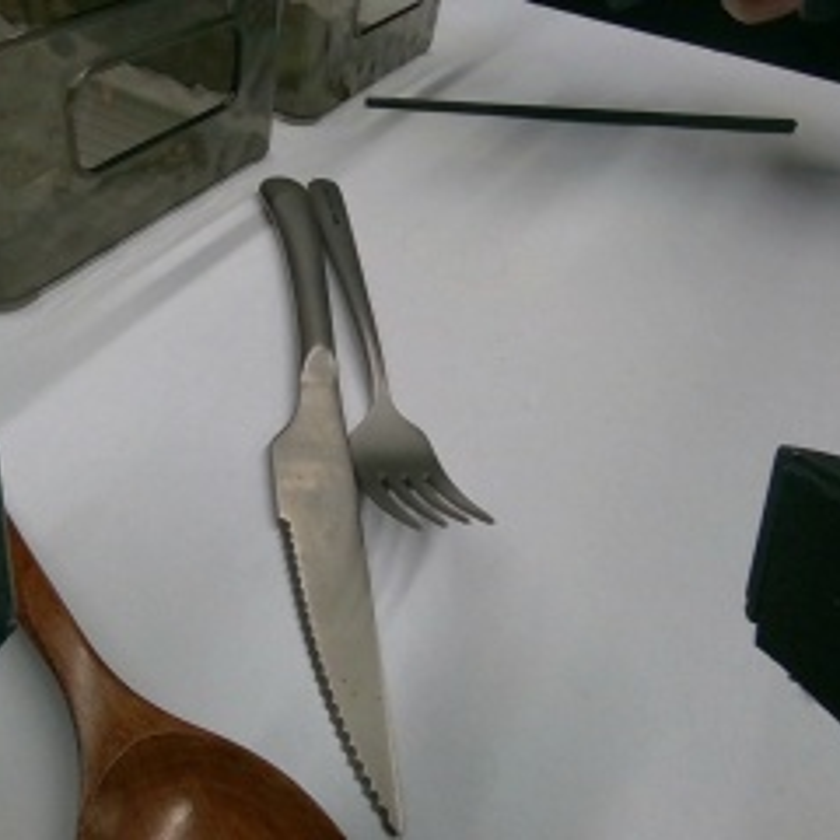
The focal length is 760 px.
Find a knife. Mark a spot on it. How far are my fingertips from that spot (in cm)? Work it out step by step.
Where the fingertips would meet: pixel (376, 470), depth ≈ 11.4 cm
Knife: pixel (320, 505), depth ≈ 18.8 cm
Forward = object depth - fingertip depth = 18.8 - 11.4 = 7.4 cm
Right of the fingertips ≈ -0.7 cm
Down from the fingertips ≈ 1.4 cm
Distance = sqrt(forward^2 + right^2 + down^2) = sqrt(7.4^2 + (-0.7)^2 + 1.4^2) = 7.6 cm
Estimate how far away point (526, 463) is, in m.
0.212
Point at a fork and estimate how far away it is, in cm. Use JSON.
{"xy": [407, 481], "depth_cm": 19.7}
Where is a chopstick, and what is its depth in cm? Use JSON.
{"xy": [397, 103], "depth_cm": 37.3}
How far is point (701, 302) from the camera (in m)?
0.282
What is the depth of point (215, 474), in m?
0.195
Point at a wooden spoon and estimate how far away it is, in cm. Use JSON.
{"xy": [173, 782], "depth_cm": 12.8}
